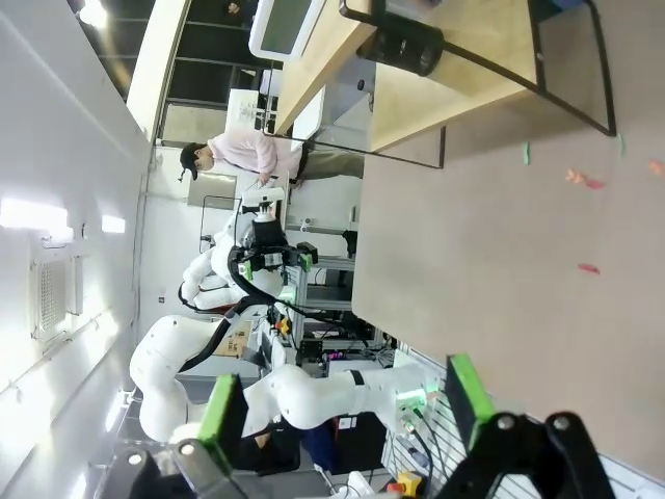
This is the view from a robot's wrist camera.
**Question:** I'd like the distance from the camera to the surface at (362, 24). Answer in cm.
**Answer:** Roughly 24.7 centimeters

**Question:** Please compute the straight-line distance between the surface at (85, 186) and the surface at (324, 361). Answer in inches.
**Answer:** Roughly 104.2 inches

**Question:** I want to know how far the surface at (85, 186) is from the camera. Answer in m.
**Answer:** Roughly 2.905 meters

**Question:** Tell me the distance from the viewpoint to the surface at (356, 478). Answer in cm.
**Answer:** Roughly 104.7 centimeters

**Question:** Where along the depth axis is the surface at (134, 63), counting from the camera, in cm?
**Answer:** Roughly 412.7 centimeters

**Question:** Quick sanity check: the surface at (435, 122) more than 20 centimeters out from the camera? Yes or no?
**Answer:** Yes

